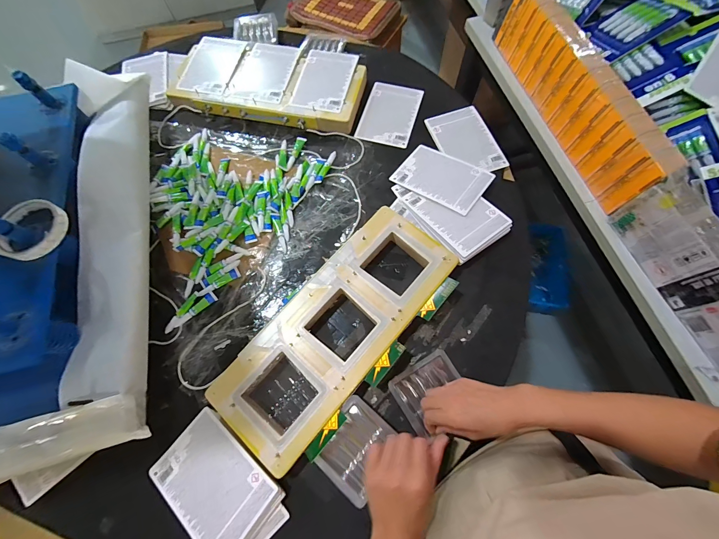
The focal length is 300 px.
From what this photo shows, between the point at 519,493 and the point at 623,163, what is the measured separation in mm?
537

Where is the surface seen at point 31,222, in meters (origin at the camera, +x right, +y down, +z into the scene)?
(-0.483, -0.070, 0.449)

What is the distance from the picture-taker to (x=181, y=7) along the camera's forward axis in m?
1.89

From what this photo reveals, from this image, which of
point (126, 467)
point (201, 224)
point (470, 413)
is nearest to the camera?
point (470, 413)

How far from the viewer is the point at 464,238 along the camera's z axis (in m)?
0.53

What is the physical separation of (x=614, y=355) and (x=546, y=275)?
1.268 feet

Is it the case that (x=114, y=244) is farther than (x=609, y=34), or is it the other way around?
(x=609, y=34)

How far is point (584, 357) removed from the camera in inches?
47.13

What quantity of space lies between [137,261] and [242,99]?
40.1 centimetres

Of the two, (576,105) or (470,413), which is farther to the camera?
(576,105)

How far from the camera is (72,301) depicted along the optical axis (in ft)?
1.50

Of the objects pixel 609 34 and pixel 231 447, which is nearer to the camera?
pixel 231 447

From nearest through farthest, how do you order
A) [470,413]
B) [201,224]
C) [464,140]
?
[470,413] < [201,224] < [464,140]

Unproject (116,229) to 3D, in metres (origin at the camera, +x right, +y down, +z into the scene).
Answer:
(-0.386, -0.064, 0.483)

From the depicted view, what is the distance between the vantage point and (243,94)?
0.66 m

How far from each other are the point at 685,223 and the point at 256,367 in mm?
677

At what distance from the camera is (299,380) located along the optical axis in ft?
1.53

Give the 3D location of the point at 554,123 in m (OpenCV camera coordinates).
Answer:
(0.404, -0.304, 0.631)

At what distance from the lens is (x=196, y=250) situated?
556 millimetres

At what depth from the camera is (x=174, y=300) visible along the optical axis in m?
0.54

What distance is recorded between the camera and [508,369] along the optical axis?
480 mm

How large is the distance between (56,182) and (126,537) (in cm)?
53.8

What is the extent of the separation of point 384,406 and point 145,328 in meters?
0.40
